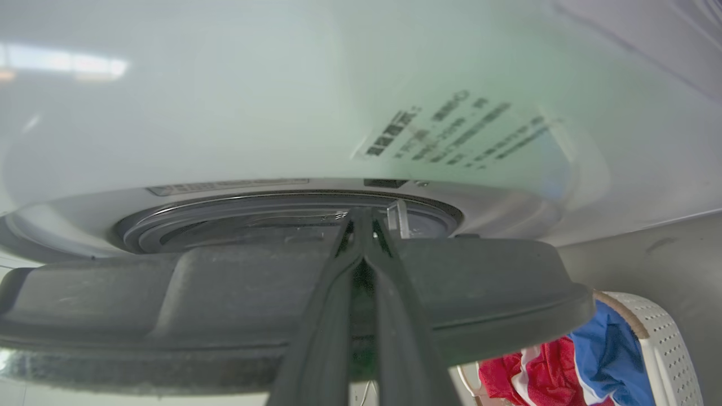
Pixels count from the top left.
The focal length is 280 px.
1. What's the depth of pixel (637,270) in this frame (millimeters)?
406 mm.
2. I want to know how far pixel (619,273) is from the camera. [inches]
16.7 in.
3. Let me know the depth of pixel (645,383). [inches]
11.6 in.
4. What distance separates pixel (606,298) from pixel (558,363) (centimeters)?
17.9 cm.
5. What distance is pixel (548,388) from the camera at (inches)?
16.2 in.
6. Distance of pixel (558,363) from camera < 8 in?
No.
